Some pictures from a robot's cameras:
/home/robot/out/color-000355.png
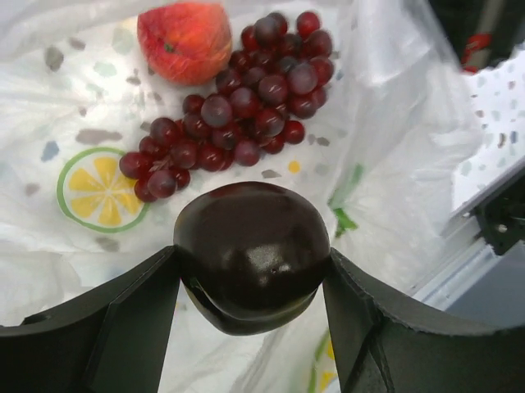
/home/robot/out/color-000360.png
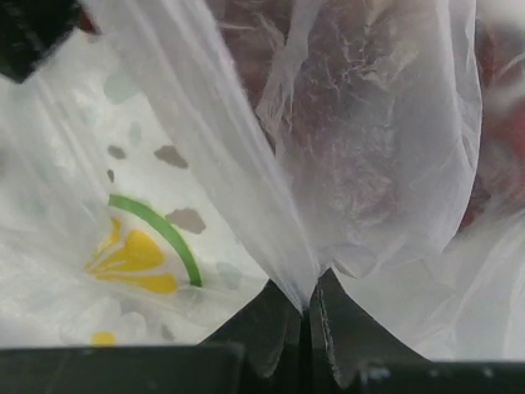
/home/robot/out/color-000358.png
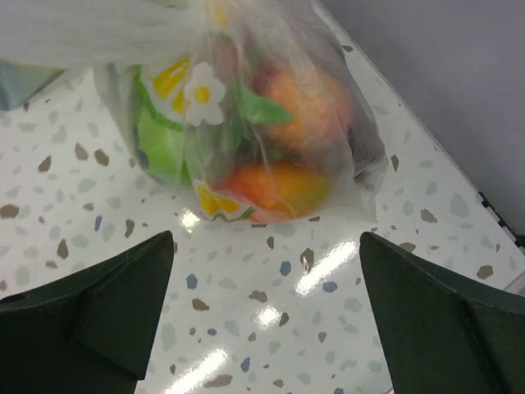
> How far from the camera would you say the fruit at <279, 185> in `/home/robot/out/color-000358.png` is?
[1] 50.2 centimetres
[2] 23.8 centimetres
2
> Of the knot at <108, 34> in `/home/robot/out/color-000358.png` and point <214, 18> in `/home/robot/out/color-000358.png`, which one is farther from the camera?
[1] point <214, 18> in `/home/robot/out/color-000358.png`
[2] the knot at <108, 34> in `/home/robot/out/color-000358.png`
1
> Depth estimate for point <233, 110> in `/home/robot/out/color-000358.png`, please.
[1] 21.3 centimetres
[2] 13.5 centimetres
1
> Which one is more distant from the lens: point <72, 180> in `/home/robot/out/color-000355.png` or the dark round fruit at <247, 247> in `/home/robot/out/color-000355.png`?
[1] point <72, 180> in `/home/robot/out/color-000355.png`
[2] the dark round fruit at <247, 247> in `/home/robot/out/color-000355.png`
1
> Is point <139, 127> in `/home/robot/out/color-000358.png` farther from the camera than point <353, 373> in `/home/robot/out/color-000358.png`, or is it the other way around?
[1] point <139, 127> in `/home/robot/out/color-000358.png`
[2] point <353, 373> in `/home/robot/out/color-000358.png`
2
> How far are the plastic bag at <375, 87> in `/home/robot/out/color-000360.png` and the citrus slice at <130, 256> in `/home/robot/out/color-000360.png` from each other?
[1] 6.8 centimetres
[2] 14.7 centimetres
2
